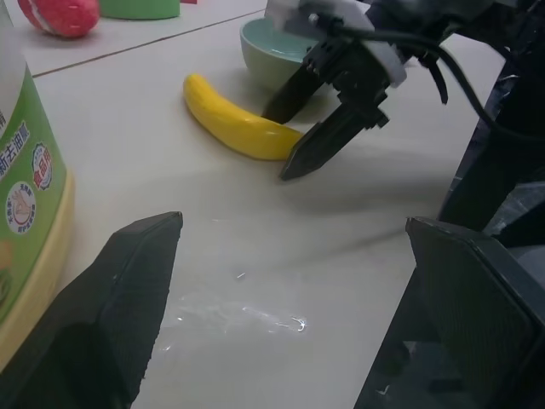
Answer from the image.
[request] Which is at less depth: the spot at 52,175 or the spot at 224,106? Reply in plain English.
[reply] Going with the spot at 52,175.
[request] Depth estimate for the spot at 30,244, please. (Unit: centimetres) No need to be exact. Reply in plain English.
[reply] 15 centimeters from the camera.
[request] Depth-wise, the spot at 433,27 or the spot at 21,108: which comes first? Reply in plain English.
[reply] Closer: the spot at 21,108
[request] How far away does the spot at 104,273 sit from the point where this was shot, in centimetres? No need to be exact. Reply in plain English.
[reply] The spot at 104,273 sits about 6 centimeters away.
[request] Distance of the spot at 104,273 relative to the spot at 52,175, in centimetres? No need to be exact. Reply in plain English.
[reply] Roughly 13 centimeters in a straight line.
